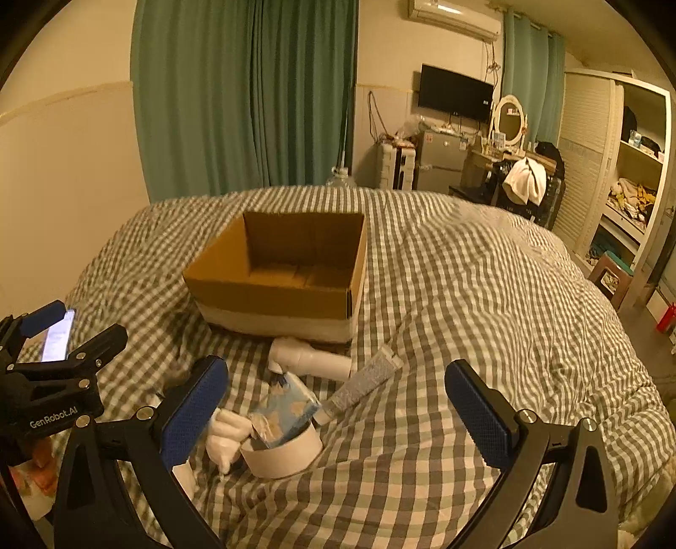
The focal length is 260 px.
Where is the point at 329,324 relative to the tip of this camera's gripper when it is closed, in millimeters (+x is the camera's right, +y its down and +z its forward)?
(-9, 12, 185)

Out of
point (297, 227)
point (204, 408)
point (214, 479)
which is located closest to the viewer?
point (204, 408)

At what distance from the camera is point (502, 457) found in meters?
0.062

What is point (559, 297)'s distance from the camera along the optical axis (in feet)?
1.390

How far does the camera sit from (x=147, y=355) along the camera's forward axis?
287 mm

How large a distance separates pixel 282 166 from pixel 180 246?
79.20 inches

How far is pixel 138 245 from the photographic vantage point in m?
0.473

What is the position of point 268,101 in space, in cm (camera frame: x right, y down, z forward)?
(-58.9, -159.7, 182.5)

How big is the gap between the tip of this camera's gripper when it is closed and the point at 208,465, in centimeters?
23.8

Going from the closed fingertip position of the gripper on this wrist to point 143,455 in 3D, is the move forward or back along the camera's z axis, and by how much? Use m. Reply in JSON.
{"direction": "back", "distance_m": 0.082}

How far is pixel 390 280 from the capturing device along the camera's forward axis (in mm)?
420

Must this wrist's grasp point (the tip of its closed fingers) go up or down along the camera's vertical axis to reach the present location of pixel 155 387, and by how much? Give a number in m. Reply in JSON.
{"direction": "down", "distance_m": 0.100}

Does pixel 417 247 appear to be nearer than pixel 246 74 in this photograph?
Yes

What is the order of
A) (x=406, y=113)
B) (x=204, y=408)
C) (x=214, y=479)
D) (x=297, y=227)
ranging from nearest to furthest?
(x=204, y=408), (x=214, y=479), (x=297, y=227), (x=406, y=113)

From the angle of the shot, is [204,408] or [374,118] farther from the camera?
[374,118]

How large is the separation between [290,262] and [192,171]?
4.652 ft

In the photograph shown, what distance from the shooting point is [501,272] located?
40.5 cm

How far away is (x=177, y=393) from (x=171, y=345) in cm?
32.4

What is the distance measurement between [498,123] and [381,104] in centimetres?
120.6

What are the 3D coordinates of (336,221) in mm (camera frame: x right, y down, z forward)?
(2, -106, 431)

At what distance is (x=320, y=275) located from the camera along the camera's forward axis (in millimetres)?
471

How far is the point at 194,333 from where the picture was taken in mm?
359

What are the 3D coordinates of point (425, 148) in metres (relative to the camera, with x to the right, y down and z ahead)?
(0.761, -1.152, 1.910)

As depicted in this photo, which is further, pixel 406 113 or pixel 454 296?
pixel 406 113

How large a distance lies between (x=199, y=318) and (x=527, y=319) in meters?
0.562

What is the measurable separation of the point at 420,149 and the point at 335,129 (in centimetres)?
76.5

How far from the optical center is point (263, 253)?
1.593ft
